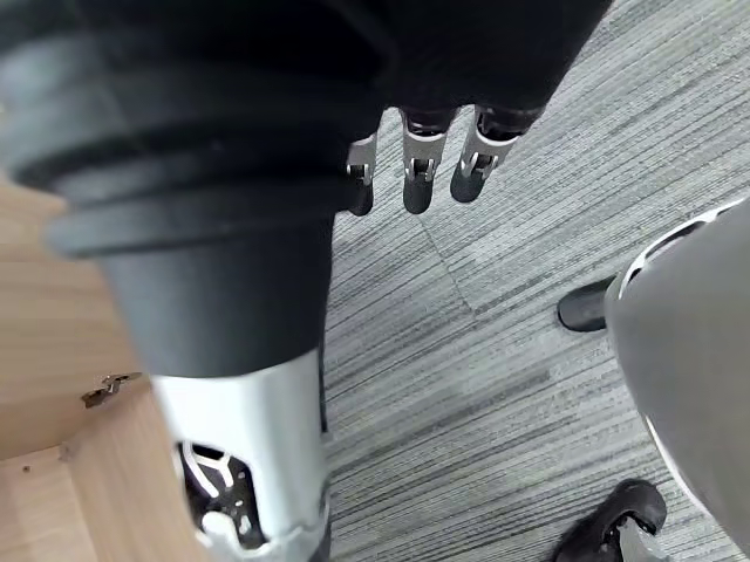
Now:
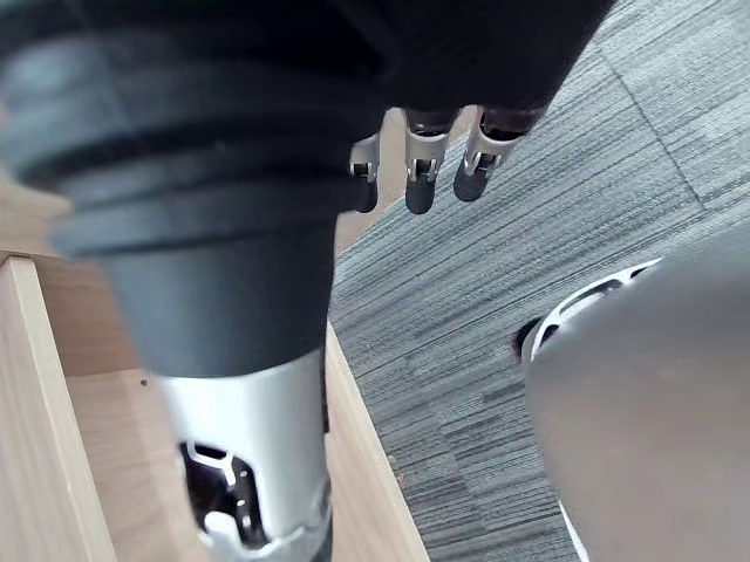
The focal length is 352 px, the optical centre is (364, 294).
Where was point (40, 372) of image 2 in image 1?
out of view
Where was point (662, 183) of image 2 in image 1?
[446, 297]
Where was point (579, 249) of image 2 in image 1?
[389, 349]
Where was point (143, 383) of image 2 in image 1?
[26, 469]
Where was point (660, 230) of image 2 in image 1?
[446, 335]
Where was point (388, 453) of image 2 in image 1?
hidden
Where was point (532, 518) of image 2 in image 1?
out of view
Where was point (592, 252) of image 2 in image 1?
[398, 351]
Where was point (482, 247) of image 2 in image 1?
hidden
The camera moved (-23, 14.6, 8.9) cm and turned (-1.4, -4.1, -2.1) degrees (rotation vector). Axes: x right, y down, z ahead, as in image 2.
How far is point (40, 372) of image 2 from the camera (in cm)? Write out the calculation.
In image 1: out of view, so can't triangulate
Depth by eye ≈ 27.8 cm
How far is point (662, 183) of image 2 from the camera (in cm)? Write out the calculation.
In image 1: (446, 297)
Lens distortion: small
Without the rotation = (446, 297) rotated by (1.4, 4.1, 2.1) degrees = (473, 292)
Shift in x = 473 - 662 = -189 px
Pixels from centre = 473 - 364 = 109 px
Depth = (focal length * move right - pixels from centre * move ahead) / shift = (352 * (-23) - 109 * 8.9) / (-189) = (-8096 - 970.1) / (-189) = -9066.1 / (-189) = 48.0 cm
